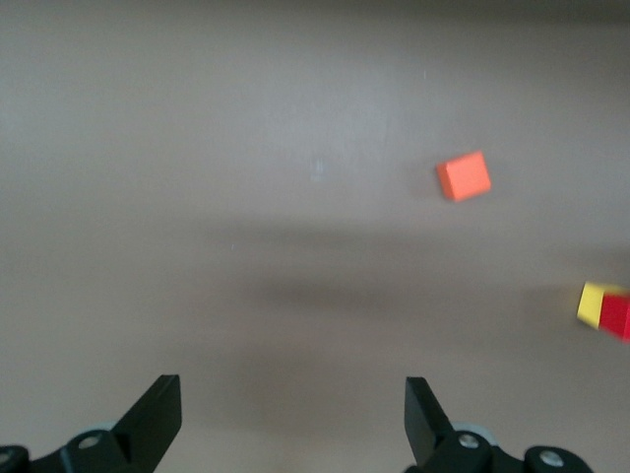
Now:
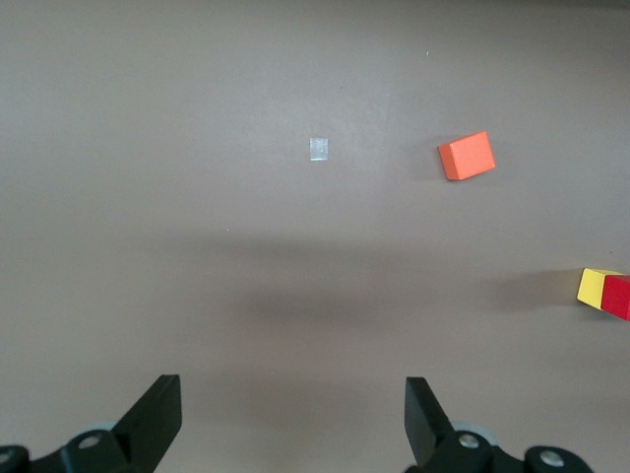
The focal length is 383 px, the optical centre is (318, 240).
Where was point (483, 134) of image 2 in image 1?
[479, 154]
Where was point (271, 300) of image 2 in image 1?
[274, 313]
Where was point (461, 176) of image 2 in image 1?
[457, 197]
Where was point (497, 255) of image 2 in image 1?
[495, 271]
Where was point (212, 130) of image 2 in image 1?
[215, 152]
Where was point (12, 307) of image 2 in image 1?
[32, 319]
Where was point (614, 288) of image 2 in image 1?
[613, 305]
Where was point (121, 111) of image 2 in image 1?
[130, 135]
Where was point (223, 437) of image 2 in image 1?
[230, 442]
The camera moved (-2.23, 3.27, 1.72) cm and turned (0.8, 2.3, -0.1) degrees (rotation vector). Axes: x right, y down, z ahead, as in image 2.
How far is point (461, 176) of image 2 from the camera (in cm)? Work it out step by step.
In image 1: (457, 197)
Lens distortion: small
Without the rotation = (457, 197) rotated by (-0.8, -2.3, 0.1) degrees = (440, 203)
Parallax in y = 203 - 176 = 27 px
Pixels from centre = 203 - 240 = -37 px
Depth = (focal length · move down - pixels from centre · move ahead) / parallax = (383 · 3.27 - (-37) · 1.72) / 27 = (1252.41 - (-63.64)) / 27 = 1316.05 / 27 = 48.7 cm
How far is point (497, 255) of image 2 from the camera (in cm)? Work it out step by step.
In image 1: (495, 271)
Lens distortion: small
Without the rotation = (495, 271) rotated by (-0.8, -2.3, 0.1) degrees = (477, 276)
Parallax in y = 276 - 255 = 21 px
Pixels from centre = 276 - 240 = 36 px
Depth = (focal length · move down - pixels from centre · move ahead) / parallax = (383 · 3.27 - 36 · 1.72) / 21 = (1252.41 - 61.92) / 21 = 1190.49 / 21 = 56.7 cm
